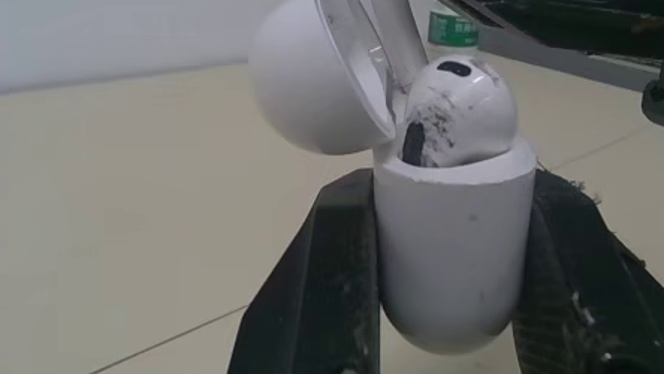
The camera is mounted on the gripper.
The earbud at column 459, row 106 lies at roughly 7.0 centimeters from the camera.
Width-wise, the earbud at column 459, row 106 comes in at 1.3 centimeters.
